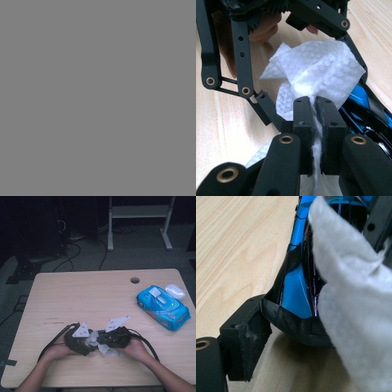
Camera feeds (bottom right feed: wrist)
Guess how far the spot at pixel x=332, y=358 is from the lens. About 0.10 meters
What's the camera's distance to the spot at pixel x=305, y=210? About 0.11 meters
Of the spot at pixel x=281, y=354 and the spot at pixel x=337, y=341, which lies nearer to the camera? The spot at pixel x=337, y=341
Is the spot at pixel x=340, y=336 nearer to the camera than the spot at pixel x=269, y=327, or the other way round? The spot at pixel x=340, y=336
How far into the scene is the spot at pixel x=283, y=286, counting from the camera? About 0.09 meters
